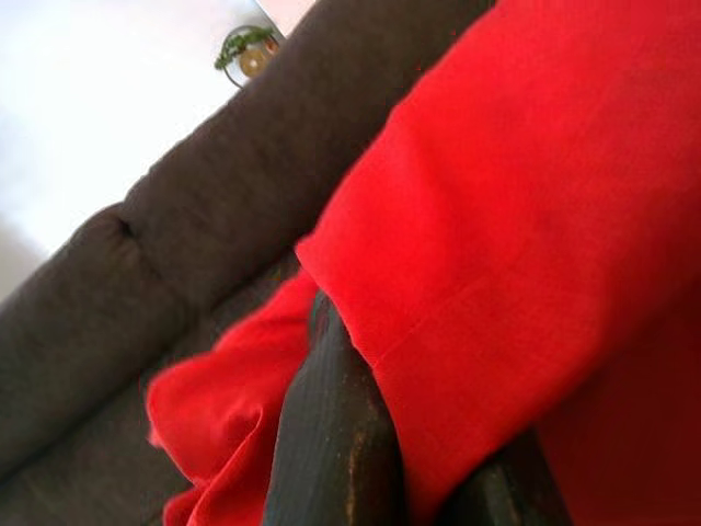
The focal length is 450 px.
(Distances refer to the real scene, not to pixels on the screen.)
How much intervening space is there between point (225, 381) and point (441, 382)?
0.065 m

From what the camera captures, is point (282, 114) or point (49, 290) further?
point (49, 290)

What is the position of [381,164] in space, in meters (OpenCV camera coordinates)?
(0.005, -0.017, 0.079)

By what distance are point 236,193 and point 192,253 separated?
4.36 inches

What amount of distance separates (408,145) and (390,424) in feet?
0.155

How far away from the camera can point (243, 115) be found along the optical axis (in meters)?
0.548

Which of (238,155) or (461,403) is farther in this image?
(238,155)

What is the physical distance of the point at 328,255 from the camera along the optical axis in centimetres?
6.9

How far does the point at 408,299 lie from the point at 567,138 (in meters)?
0.033

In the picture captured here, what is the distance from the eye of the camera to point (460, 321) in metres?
0.057

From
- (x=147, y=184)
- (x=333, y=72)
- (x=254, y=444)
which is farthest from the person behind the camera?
(x=147, y=184)

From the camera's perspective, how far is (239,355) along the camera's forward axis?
108 mm

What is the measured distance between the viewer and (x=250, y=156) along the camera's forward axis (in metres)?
0.550

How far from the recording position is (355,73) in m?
0.522

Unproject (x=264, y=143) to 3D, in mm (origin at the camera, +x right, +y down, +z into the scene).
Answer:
(-109, -146, 545)

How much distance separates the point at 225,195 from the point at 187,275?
0.137 metres

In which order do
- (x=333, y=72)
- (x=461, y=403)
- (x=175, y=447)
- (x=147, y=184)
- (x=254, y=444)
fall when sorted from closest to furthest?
(x=461, y=403) → (x=254, y=444) → (x=175, y=447) → (x=333, y=72) → (x=147, y=184)

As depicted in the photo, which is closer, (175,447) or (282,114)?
(175,447)

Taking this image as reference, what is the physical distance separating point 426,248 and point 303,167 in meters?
0.508

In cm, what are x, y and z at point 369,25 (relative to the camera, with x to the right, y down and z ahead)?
(1.9, -27.5, 51.4)

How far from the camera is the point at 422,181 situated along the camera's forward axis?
2.76 inches

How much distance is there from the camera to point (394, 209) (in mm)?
70

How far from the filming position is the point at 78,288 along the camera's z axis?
0.626 metres
